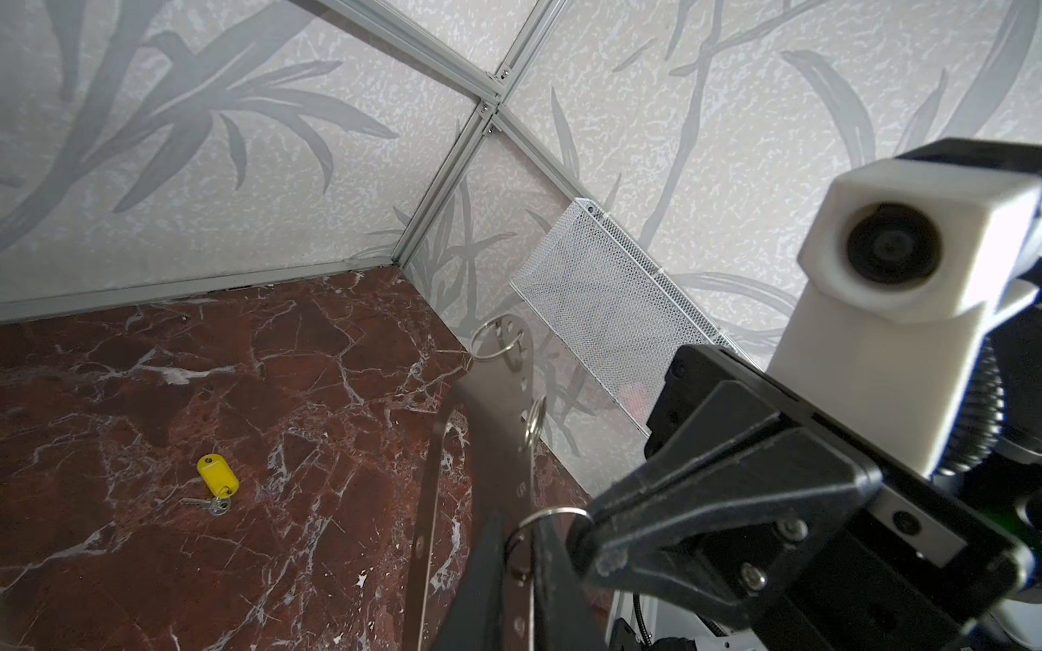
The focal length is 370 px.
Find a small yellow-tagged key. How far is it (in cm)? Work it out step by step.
Pixel: (211, 466)
Endpoints: (205, 456), (231, 496)
Apparent size = sqrt((231 - 205)^2 + (496 - 456)^2) = 48 px
Actual size ≈ 4.9 cm
Depth = focal length * actual size / apparent size = 370 * 4.9 / 48 = 37.8 cm
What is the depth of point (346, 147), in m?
0.546
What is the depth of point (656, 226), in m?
0.633
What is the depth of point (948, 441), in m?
0.111
